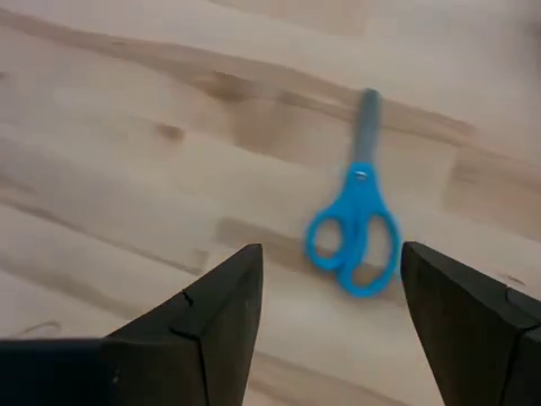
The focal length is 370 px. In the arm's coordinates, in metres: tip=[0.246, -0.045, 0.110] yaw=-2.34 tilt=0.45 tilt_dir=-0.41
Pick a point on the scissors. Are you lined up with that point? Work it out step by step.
Scissors: at (357, 206)
Where the gripper would land: (355, 242)
Error right in the image ≈ 0.001 m
Error up in the image ≈ 0.022 m
Image right, in the arm's axes = (cos(yaw), sin(yaw)) = (cos(-2.34), sin(-2.34)) = (-0.696, -0.718)
Image up, in the arm's axes = (-sin(yaw), cos(yaw)) = (0.718, -0.696)
Move = error right × image right + error up × image up = 0.001 × (-0.696, -0.718) + 0.022 × (0.718, -0.696) = (0.015, -0.016) m
Target = tip + move = (0.246, -0.045) + (0.015, -0.016) = (0.261, -0.061) m
Distance to move = √(0.015² + (-0.016)²) = 0.022 m
Lined up (within 0.02 m)? 0.022 ≥ 0.02, so no
